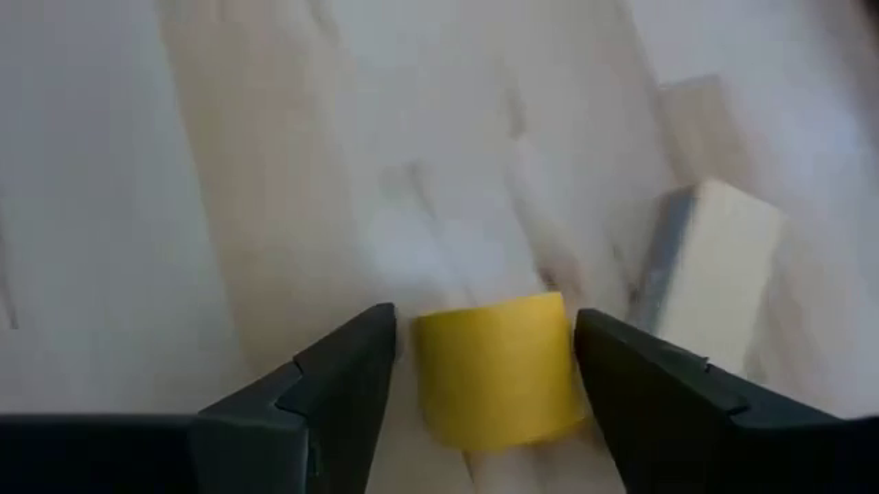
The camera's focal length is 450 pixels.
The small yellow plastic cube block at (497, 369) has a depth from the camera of 93 mm.
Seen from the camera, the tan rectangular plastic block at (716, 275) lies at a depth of 108 mm.
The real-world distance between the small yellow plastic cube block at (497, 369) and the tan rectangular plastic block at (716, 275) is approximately 60 mm.
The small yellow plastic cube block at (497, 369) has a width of 36 mm.
